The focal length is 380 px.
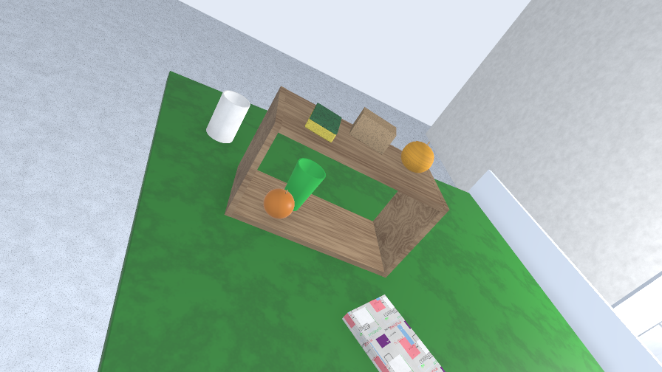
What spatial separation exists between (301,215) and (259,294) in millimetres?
266

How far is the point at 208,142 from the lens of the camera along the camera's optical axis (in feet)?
3.13

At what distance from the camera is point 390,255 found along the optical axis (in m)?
0.92

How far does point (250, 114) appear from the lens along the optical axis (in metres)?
1.20

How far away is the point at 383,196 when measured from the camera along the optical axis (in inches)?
49.24

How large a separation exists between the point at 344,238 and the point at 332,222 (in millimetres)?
54

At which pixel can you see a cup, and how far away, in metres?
(304, 181), 0.842 metres

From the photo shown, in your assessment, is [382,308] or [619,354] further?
[619,354]

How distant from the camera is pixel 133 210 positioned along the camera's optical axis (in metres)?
1.80

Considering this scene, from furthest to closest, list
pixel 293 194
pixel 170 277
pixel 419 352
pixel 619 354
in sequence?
pixel 619 354 > pixel 293 194 > pixel 419 352 > pixel 170 277

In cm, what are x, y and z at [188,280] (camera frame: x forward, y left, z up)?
(62.4, 23.1, -15.4)

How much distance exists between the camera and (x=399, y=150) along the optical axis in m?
0.93

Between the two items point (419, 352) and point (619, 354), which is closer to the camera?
point (419, 352)

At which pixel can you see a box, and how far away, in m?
(373, 131), 0.822 m

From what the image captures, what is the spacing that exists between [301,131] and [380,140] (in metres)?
0.20

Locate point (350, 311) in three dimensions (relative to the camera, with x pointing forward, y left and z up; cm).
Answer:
(73.8, -3.8, -24.1)

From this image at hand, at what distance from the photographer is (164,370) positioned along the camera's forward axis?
50.1cm

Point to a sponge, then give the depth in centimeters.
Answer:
[323, 122], 73.3 centimeters

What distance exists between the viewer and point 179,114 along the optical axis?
982 millimetres

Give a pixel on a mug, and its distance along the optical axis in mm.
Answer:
(227, 116), 944 mm

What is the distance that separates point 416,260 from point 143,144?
179.3 cm
